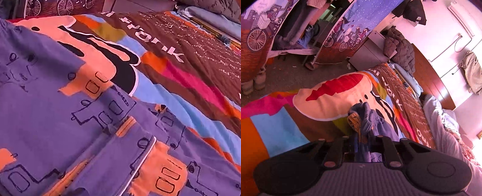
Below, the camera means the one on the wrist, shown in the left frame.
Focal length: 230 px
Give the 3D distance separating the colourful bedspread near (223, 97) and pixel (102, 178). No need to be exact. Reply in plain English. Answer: Around 15 in, point to point.
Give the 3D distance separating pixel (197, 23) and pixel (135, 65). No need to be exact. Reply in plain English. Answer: Around 45 in, point to point.
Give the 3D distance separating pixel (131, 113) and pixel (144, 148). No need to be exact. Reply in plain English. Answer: Around 2 in, point to point.
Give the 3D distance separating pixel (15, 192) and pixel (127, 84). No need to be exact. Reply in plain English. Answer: Around 9 in, point to point.
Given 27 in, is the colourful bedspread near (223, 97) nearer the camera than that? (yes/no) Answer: Yes
